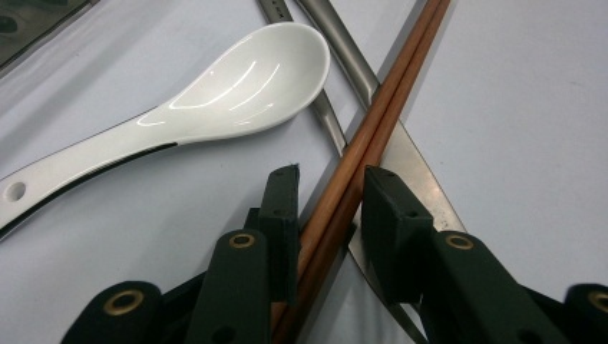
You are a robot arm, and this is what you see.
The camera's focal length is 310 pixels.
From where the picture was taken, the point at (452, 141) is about 13.5 cm away.
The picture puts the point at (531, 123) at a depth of 14.4 cm.
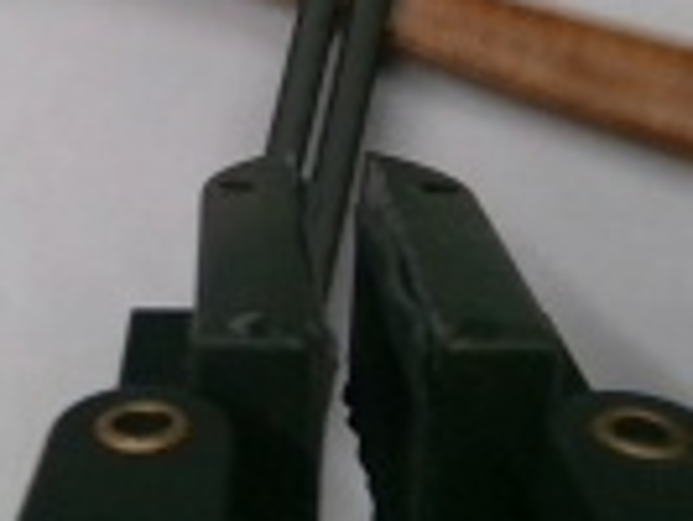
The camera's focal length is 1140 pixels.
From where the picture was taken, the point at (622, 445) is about 7.2 cm away.
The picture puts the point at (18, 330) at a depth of 14.3 cm.
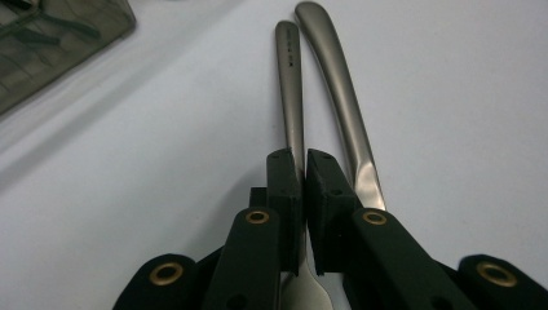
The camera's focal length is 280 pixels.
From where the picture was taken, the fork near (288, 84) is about 13.2 cm away.
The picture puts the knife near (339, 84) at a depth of 13.8 cm.
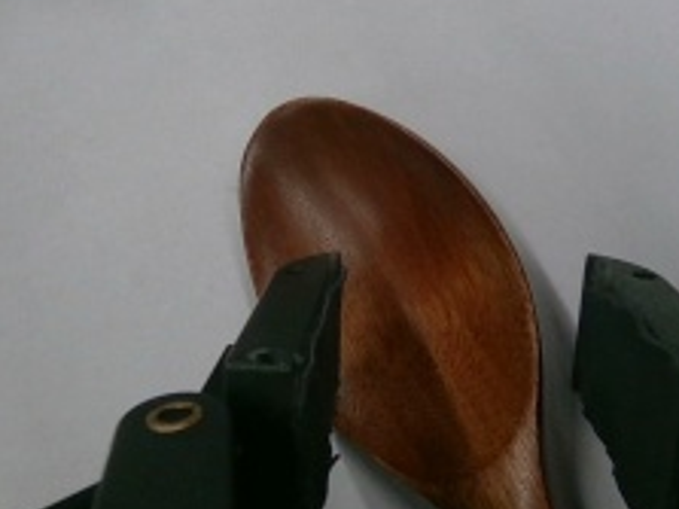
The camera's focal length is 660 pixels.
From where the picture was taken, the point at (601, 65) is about 13.1 cm away.
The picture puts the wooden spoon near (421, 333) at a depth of 9.0 cm.
